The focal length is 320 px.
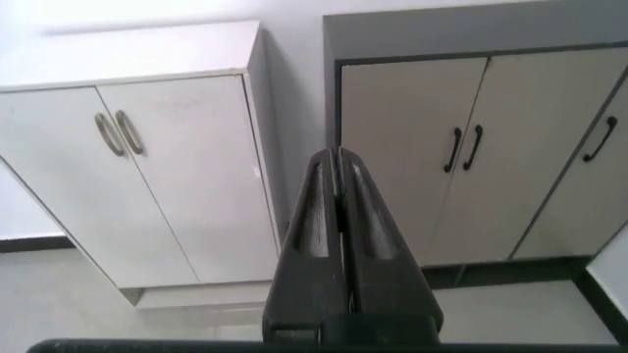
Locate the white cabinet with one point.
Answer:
(147,168)

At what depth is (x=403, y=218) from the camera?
999 mm
